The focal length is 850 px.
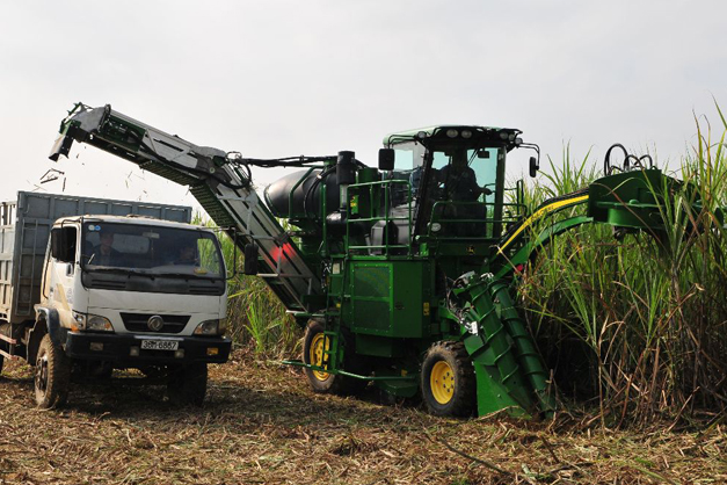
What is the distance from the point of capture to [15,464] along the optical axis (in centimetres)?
652

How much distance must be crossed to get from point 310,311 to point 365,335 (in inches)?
57.6

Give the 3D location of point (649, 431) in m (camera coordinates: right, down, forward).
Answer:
(2.28, 1.50, 6.83)

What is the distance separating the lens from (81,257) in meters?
8.89

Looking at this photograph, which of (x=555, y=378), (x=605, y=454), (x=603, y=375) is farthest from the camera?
(x=555, y=378)

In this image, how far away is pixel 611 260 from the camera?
7712 millimetres

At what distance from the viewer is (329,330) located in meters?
11.0

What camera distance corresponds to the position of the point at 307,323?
12.2 m

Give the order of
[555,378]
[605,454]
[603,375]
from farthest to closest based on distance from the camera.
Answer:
[555,378] > [603,375] > [605,454]

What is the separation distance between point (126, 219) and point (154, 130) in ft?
7.60

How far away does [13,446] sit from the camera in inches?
285

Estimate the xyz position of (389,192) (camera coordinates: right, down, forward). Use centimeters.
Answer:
(30, -59, 998)

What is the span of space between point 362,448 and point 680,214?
323cm

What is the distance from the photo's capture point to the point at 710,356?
6845mm

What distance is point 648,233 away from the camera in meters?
7.30

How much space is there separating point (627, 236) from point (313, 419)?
3695 millimetres

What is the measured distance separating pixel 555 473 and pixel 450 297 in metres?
3.69

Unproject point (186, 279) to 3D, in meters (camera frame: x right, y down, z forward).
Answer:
(-1.92, 0.39, 9.19)

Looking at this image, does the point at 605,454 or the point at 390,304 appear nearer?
the point at 605,454

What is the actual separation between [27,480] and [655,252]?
5184 mm

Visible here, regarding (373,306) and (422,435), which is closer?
(422,435)

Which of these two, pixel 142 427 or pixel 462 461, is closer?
pixel 462 461

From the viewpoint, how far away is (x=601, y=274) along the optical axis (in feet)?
24.7
